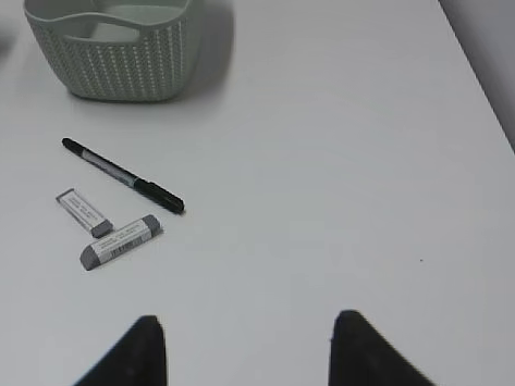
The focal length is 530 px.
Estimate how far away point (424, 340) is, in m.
0.372
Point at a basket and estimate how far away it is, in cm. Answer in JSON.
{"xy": [114, 49], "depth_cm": 46.5}
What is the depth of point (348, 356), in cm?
10.2
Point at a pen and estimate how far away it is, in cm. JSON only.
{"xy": [122, 175], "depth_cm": 45.5}
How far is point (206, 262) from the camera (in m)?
0.410
